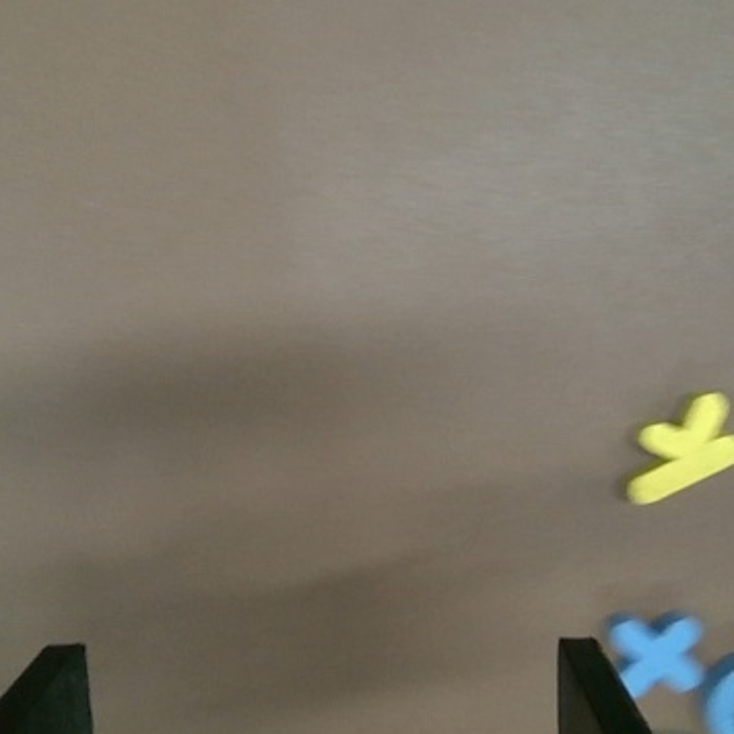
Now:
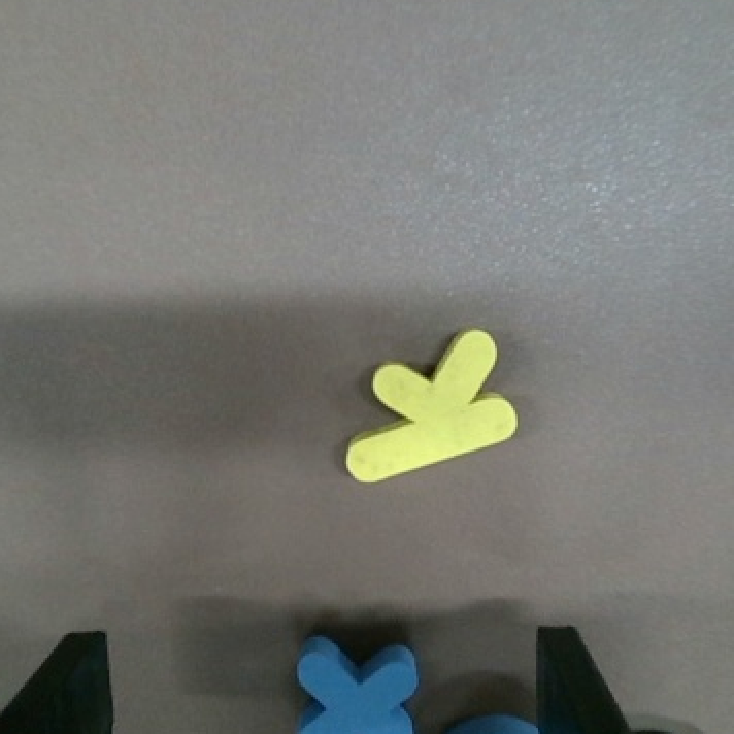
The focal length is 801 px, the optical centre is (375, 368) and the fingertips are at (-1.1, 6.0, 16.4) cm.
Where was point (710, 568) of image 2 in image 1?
out of view
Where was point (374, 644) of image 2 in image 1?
[658, 612]
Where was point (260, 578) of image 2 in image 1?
[575, 578]
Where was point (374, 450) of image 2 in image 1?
[646, 482]
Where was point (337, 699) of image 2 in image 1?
[640, 652]
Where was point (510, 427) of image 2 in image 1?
out of view
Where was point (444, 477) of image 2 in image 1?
[694, 492]
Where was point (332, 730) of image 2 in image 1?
[642, 674]
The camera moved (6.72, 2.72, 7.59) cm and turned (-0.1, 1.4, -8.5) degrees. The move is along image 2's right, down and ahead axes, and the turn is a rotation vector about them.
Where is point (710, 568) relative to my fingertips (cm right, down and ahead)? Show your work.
Same point in image 1: out of view, so can't triangulate
Depth ≈ 16.2 cm
Right of the camera = (x - centre x) × depth / focal length = (710 - 375) × 16.2 / 801 = 6.8 cm
Down from the camera = (y - centre y) × depth / focal length = (568 - 368) × 16.2 / 801 = 4.0 cm
From the fingertips = (right, down, depth) - fingertips = (6.8, 4.0, 16.2) - (-1.1, 6.0, 16.4) = (7.9, -2.0, -0.2) cm
Would the fingertips close on that exact spot? no
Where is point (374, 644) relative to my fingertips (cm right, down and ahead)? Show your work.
Same point in image 1: (658, 612)
Lens distortion: small
Without the rotation = (658, 612) rotated by (0.1, -1.4, 8.5) degrees = (597, 646)
Shift in x = 597 - 374 = 223 px
Pixels from centre = 597 - 375 = 222 px
Depth = (focal length × move right - pixels from centre × move ahead) / shift = (801 × 6.72 - 222 × 7.59) / 223 = (5382.72 - 1684.98) / 223 = 3697.74 / 223 = 16.6 cm
Right of the camera = (x - centre x) × depth / focal length = (374 - 375) × 16.6 / 801 = 0.0 cm
Down from the camera = (y - centre y) × depth / focal length = (644 - 368) × 16.6 / 801 = 5.7 cm
From the fingertips = (right, down, depth) - fingertips = (0.0, 5.7, 16.6) - (-1.1, 6.0, 16.4) = (1.1, -0.3, 0.2) cm
Would the fingertips close on that exact spot? yes
